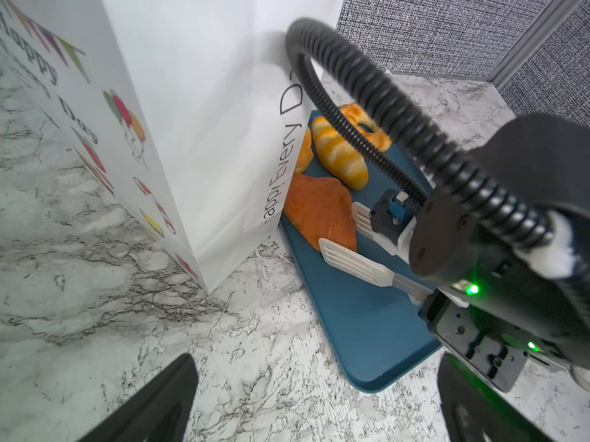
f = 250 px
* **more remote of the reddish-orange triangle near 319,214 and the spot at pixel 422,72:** the spot at pixel 422,72
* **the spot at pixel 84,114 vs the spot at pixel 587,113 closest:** the spot at pixel 84,114
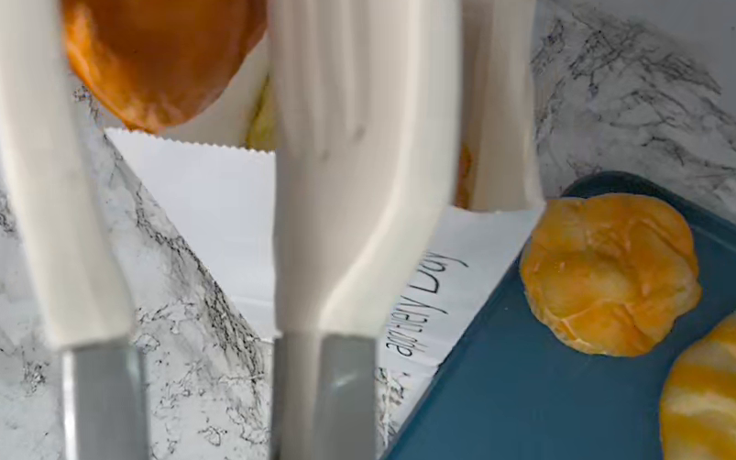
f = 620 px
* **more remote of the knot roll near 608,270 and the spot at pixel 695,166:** the spot at pixel 695,166
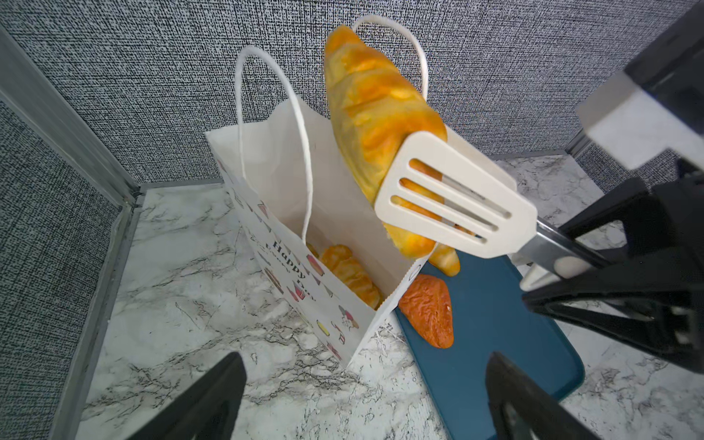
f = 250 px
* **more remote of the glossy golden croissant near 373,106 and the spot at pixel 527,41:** the spot at pixel 527,41
